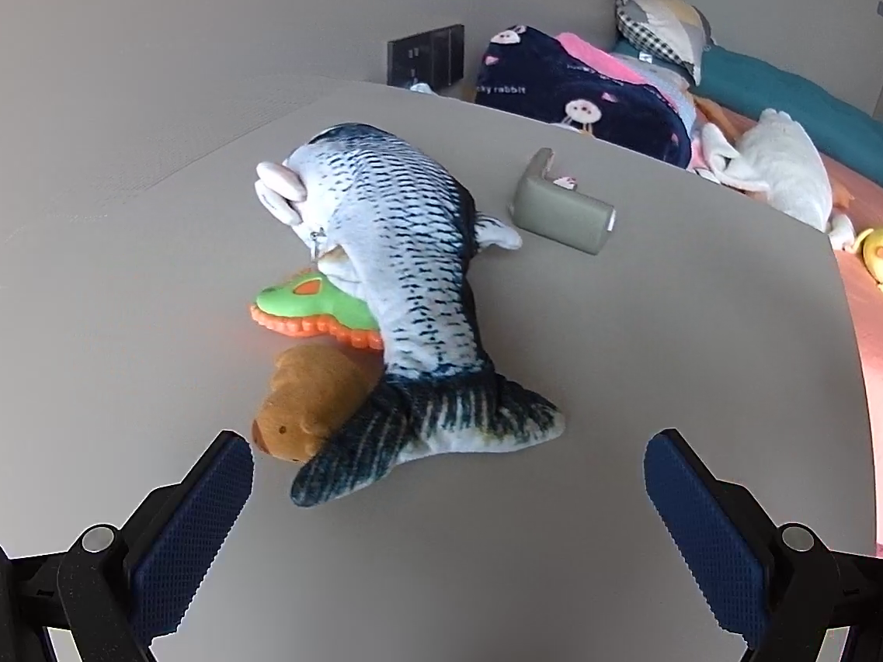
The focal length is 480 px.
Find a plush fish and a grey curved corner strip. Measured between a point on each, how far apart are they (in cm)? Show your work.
Plush fish: pixel (403, 278), depth ~ 16.9 cm
Grey curved corner strip: pixel (564, 209), depth ~ 25.5 cm
Difference in the image plane ~ 9.1 cm
Depth difference = 25.5 - 16.9 = 8.6 cm
Distance = sqrt(difference in the image plane**2 + depth difference**2) = sqrt(9.1**2 + 8.6**2) = 12.5 cm
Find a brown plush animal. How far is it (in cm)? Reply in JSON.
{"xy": [302, 406], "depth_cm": 14.4}
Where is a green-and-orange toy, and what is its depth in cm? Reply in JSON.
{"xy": [314, 305], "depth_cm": 19.0}
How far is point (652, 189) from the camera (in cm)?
33.4
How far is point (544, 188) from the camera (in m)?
0.26
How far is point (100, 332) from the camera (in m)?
0.20
